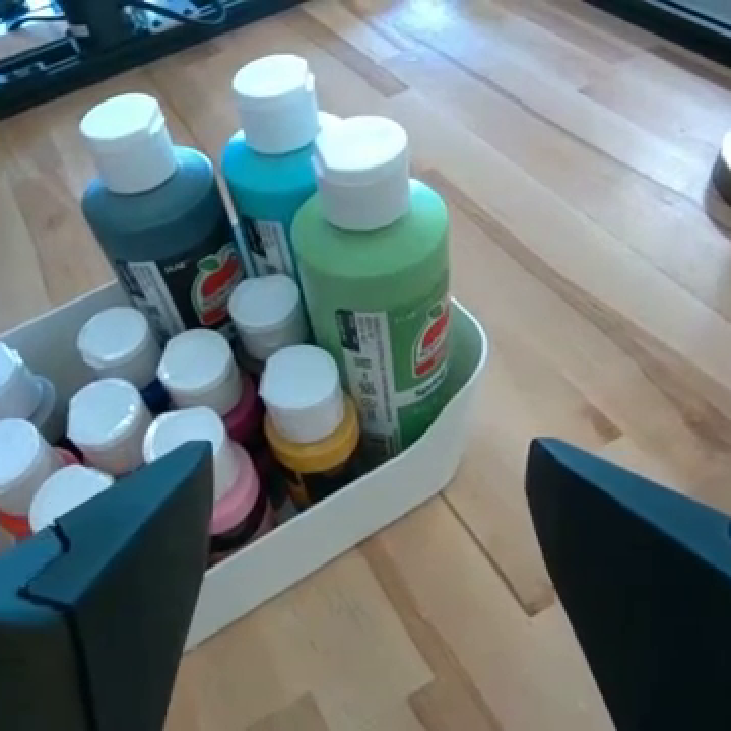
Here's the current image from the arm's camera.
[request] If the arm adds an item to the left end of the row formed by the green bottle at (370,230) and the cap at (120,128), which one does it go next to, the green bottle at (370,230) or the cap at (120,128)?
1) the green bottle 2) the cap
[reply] 2) the cap
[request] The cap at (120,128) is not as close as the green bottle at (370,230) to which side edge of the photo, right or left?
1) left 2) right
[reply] 2) right
